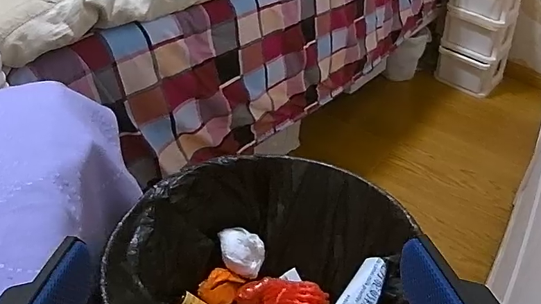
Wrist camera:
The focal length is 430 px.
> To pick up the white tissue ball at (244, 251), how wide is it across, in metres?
0.046 m or so.
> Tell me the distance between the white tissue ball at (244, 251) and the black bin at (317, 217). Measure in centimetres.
About 8.3 cm, straight-line.
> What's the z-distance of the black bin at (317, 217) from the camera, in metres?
About 0.427 m.
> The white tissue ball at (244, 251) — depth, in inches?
Its depth is about 17.0 in.
